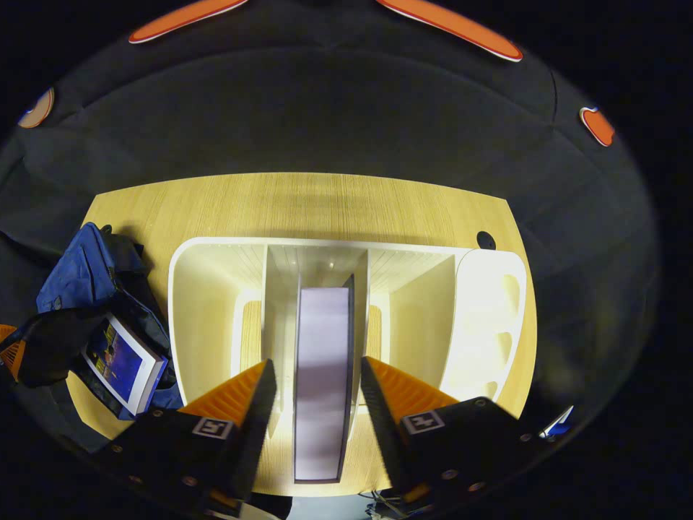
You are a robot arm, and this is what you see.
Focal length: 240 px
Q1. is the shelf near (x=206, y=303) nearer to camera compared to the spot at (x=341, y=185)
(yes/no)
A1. yes

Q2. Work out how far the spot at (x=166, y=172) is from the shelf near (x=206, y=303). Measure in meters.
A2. about 0.320 m

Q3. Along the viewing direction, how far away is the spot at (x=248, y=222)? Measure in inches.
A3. about 14.1 in

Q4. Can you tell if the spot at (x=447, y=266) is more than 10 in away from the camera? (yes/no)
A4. no

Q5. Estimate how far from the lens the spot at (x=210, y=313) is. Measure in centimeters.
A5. about 24.0 cm

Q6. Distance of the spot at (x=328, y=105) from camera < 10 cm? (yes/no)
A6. no

